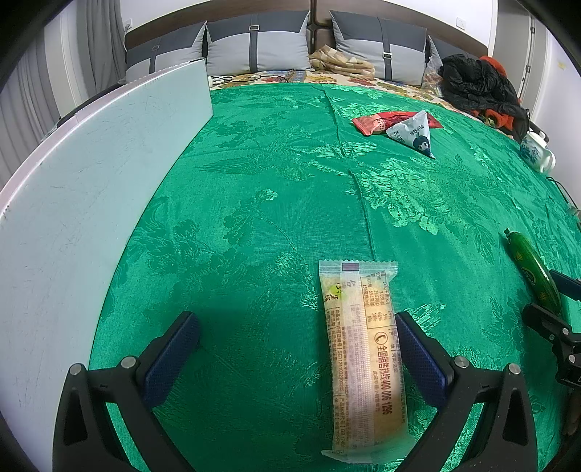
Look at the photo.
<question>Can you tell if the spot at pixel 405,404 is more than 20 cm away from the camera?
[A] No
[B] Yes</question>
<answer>[A] No</answer>
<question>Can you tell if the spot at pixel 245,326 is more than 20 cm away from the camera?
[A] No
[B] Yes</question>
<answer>[A] No</answer>
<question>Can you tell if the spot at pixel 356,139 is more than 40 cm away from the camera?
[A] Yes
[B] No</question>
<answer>[B] No</answer>
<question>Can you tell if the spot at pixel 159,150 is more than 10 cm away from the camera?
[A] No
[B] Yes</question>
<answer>[B] Yes</answer>
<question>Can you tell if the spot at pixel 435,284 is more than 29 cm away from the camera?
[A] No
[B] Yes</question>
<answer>[A] No</answer>
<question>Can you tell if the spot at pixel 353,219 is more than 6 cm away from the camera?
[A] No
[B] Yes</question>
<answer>[B] Yes</answer>
